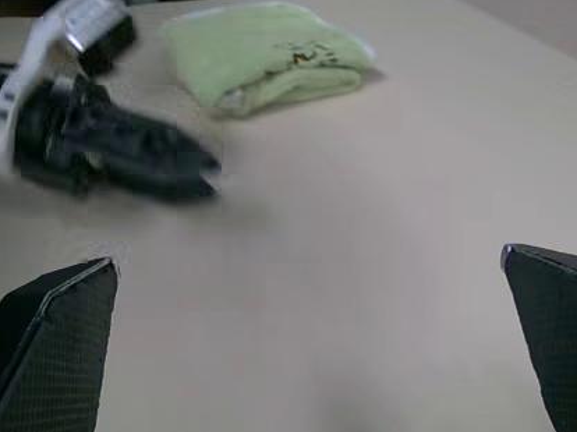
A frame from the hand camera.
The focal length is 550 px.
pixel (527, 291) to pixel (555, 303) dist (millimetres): 9
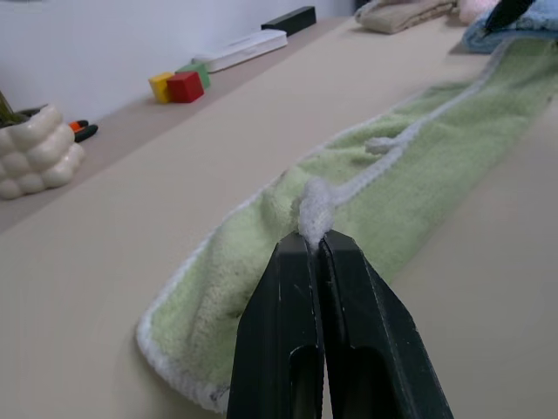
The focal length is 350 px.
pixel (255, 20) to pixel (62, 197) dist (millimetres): 677
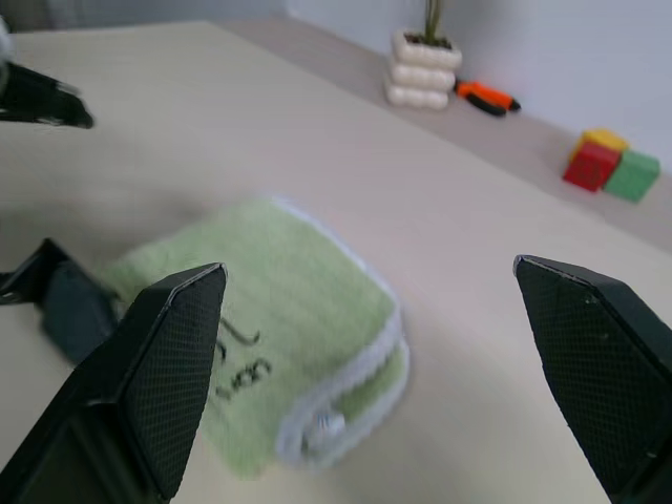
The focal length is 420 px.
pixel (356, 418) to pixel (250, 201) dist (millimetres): 205
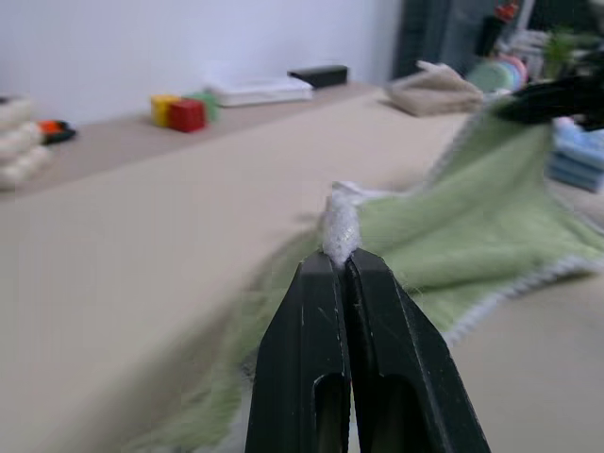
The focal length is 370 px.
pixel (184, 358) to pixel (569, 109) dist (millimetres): 362
